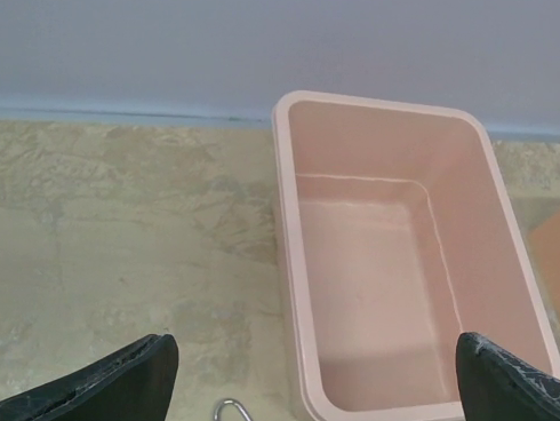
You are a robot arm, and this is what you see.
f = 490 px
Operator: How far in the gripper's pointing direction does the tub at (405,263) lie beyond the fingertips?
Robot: 29.5 cm
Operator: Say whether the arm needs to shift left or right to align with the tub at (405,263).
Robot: right
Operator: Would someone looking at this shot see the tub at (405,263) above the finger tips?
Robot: yes
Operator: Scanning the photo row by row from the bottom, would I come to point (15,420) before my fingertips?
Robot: yes
